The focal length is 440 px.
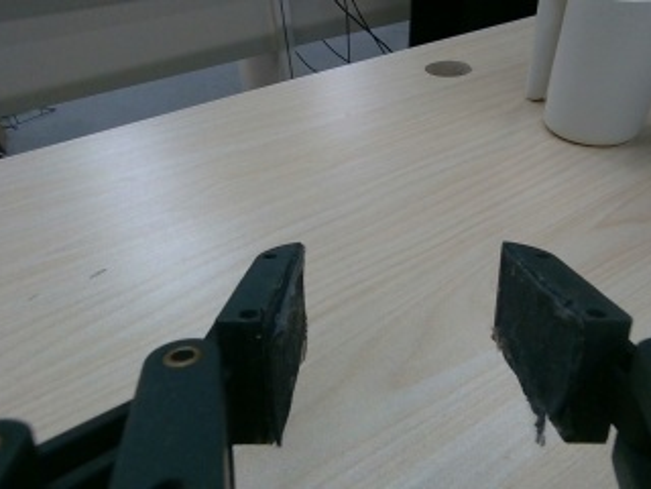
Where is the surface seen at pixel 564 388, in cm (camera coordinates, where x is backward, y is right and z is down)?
(-7.2, 4.1, 2.5)

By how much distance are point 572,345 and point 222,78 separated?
2.46m

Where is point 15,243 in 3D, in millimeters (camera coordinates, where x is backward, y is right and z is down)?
(-295, -194, -1)

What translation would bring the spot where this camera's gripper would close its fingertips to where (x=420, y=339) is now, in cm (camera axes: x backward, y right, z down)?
(-8.8, 2.4, 3.6)

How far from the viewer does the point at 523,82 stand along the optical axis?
411 millimetres

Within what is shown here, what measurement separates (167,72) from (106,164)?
1138mm

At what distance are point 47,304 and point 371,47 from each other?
2.01 meters

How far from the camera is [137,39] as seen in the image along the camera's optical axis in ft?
4.21

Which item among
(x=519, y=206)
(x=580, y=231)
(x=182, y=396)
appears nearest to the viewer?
(x=182, y=396)

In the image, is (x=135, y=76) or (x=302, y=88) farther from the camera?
(x=135, y=76)

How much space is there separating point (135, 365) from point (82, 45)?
130.0 centimetres

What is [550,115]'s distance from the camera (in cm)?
32.1

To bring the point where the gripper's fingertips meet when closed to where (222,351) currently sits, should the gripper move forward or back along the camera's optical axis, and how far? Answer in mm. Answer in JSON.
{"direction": "back", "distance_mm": 38}

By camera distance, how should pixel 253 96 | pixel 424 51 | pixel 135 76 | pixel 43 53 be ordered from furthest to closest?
pixel 135 76, pixel 43 53, pixel 424 51, pixel 253 96

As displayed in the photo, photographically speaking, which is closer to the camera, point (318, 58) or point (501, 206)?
point (501, 206)

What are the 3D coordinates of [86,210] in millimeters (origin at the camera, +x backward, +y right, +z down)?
(-315, -161, -23)

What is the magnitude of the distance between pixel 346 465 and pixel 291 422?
0.03 metres

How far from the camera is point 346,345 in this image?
20.2 centimetres

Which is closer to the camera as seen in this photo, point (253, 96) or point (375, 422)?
point (375, 422)

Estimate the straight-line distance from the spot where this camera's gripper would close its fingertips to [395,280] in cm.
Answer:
12.0

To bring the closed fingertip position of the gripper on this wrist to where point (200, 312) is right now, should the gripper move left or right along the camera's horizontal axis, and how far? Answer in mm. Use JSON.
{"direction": "left", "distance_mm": 82}

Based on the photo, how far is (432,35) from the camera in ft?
4.32

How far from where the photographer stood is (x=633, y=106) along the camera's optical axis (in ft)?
0.93

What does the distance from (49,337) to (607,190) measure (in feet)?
1.08

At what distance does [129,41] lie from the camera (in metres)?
1.27

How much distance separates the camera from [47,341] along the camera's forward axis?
0.744ft

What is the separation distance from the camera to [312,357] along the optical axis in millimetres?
200
